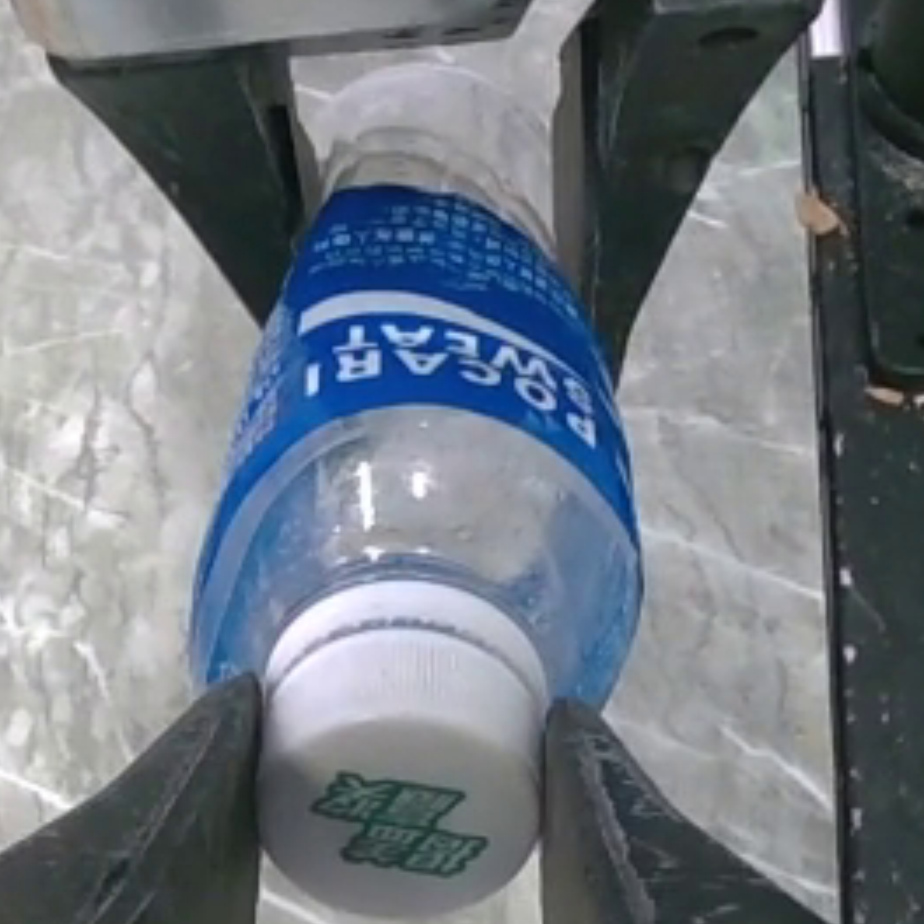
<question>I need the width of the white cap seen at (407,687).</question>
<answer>The estimated width of the white cap seen at (407,687) is 2.7cm.</answer>
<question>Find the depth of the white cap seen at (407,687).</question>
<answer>The depth of the white cap seen at (407,687) is 13.1cm.</answer>
